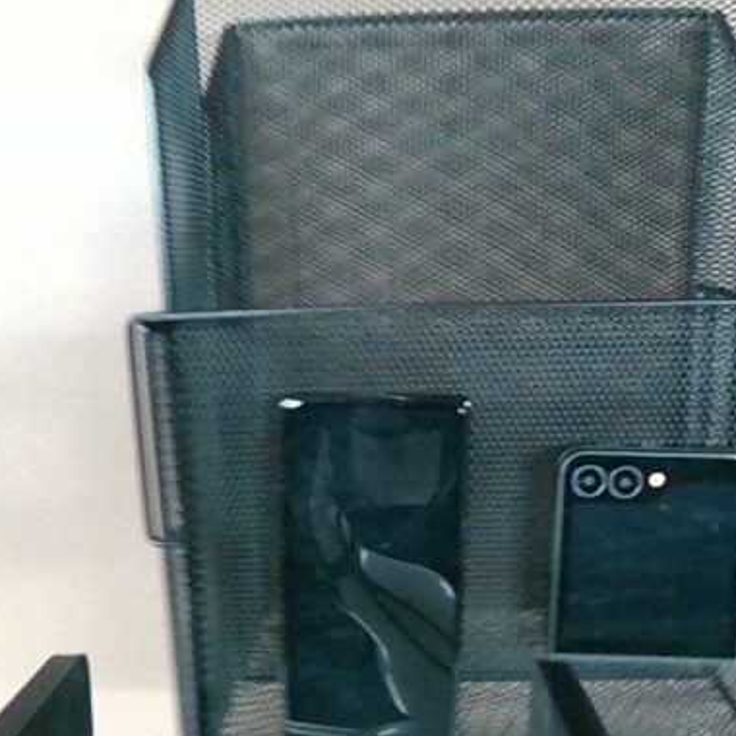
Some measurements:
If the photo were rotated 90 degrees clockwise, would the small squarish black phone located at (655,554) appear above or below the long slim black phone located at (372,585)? below
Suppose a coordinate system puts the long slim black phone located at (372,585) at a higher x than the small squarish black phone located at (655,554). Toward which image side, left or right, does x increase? left
